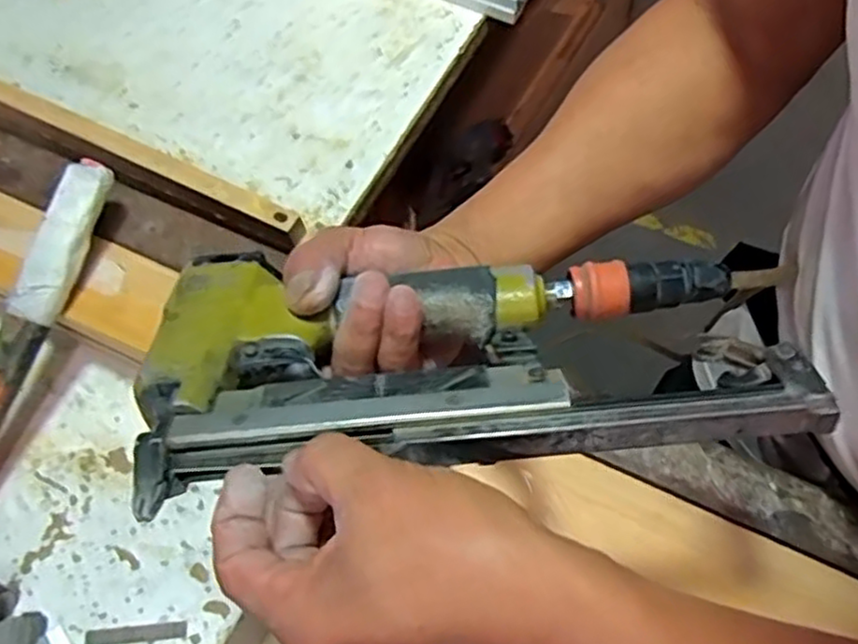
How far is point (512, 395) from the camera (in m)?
0.277
